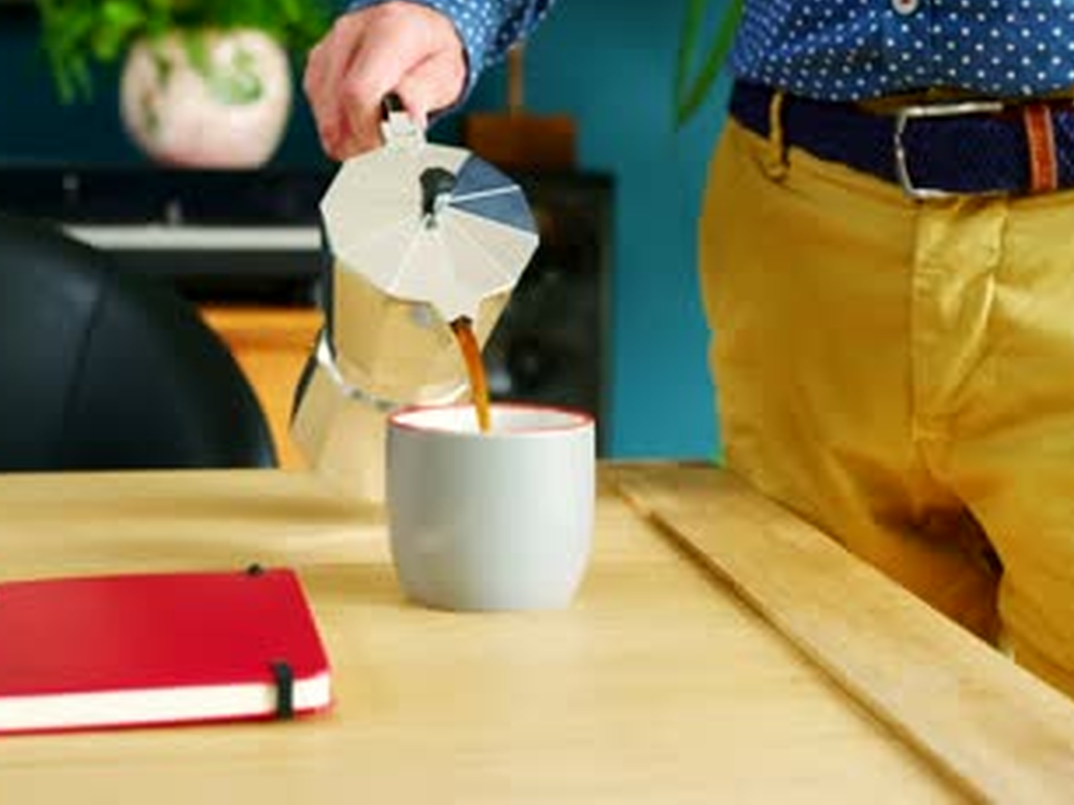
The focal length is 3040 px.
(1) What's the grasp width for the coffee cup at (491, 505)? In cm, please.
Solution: Around 8.9 cm across.
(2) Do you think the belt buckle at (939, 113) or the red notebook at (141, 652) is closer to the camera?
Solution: That's the red notebook.
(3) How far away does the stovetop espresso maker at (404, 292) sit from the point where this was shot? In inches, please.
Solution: Looks like 52.7 in.
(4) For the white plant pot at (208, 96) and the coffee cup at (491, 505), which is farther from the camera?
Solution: That would be the white plant pot.
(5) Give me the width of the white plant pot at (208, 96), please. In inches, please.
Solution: It measures about 6.5 in.
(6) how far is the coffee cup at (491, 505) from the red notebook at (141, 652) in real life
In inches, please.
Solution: I'd say 7.3 in.
